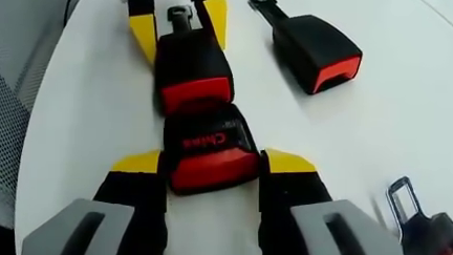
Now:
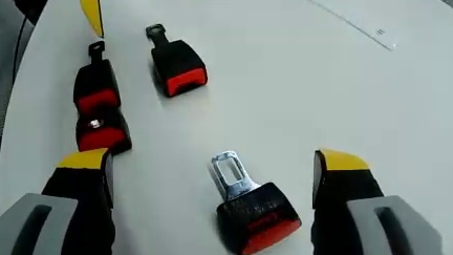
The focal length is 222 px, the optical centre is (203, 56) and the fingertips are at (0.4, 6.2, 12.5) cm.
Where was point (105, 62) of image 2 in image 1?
[203, 34]
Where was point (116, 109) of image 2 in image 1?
[232, 106]
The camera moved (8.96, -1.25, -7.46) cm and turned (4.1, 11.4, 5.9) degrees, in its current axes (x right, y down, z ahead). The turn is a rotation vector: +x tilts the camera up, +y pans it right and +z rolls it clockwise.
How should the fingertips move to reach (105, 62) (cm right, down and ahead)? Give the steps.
In image 1: (203, 34)
Lens distortion: too large to triangulate
Estimated depth ≈ 26.1 cm
Right of the camera ≈ -12.4 cm
Down from the camera ≈ 0.8 cm
Offset = (right, down, depth) - fingertips = (-12.4, 0.8, 26.1) - (0.4, 6.2, 12.5) = (-12.8, -5.4, 13.6) cm
Would the fingertips close on that exact spot? no
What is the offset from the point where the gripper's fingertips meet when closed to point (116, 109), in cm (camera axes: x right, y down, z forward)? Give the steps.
In image 1: (232, 106)
Lens distortion: too large to triangulate
Estimated depth ≈ 20.9 cm
Right of the camera ≈ -8.8 cm
Down from the camera ≈ 5.5 cm
Offset = (right, down, depth) - fingertips = (-8.8, 5.5, 20.9) - (0.4, 6.2, 12.5) = (-9.2, -0.7, 8.4) cm
Would the fingertips close on that exact spot? no
